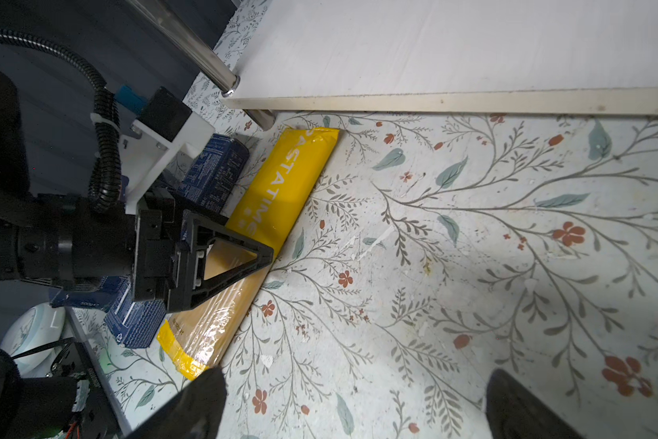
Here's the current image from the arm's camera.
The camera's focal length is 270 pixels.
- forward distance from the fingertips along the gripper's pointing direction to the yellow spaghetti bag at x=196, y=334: 5.2 inches
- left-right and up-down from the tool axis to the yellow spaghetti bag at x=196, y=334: 6.4 inches to the left and 4.5 inches down
